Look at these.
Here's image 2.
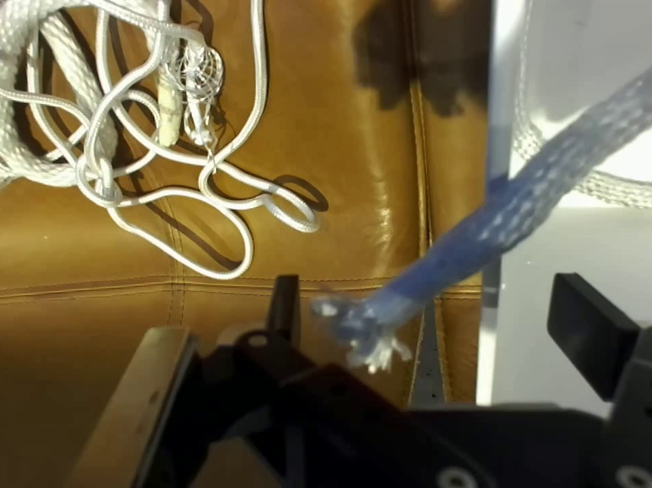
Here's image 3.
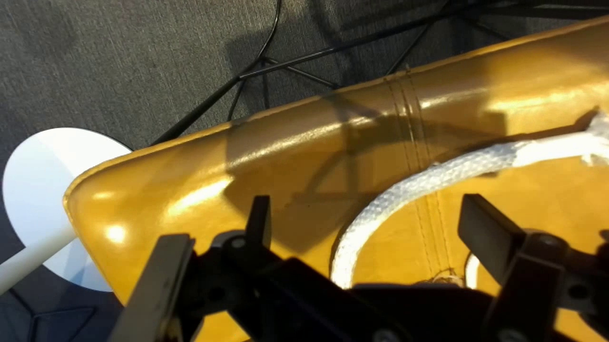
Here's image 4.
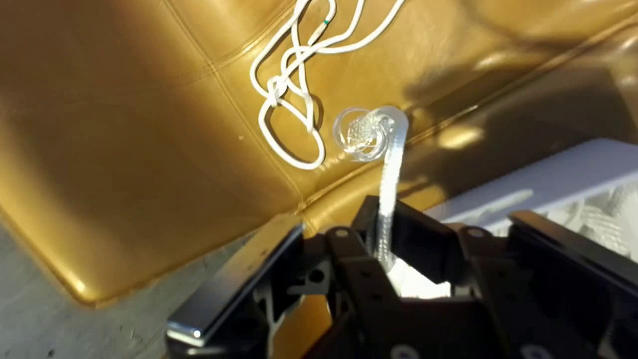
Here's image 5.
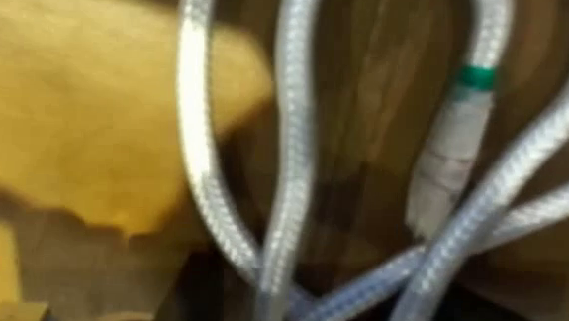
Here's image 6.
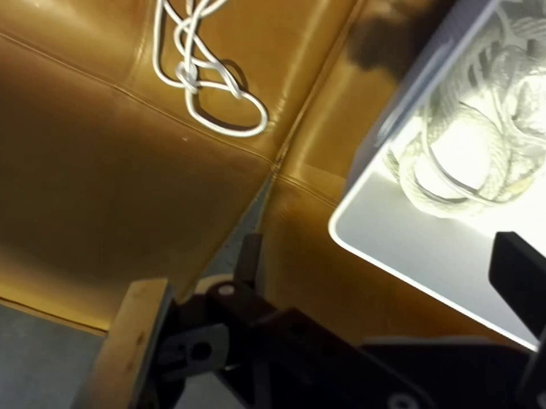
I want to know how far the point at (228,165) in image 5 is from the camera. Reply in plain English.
About 0.145 metres from the camera.
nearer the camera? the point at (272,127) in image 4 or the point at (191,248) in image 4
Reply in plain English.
Pretty sure it's the point at (191,248) in image 4.
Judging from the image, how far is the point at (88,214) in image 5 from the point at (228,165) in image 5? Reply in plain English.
About 0.030 metres.
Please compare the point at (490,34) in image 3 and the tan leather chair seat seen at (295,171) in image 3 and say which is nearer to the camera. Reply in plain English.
The tan leather chair seat seen at (295,171) in image 3 is closer.
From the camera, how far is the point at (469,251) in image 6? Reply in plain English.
I'd estimate 0.496 metres.
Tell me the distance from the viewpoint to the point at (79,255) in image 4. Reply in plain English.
It's 0.256 metres away.
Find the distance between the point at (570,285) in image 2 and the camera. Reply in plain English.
That's 0.143 metres.
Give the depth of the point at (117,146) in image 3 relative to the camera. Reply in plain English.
Roughly 1.016 metres.
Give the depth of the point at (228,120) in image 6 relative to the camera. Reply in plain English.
It's 0.512 metres away.
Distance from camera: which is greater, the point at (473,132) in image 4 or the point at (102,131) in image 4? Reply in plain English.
The point at (473,132) in image 4 is further away.
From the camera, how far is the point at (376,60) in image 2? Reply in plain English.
About 0.281 metres.
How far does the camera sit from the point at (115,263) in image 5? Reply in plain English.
0.146 metres or so.
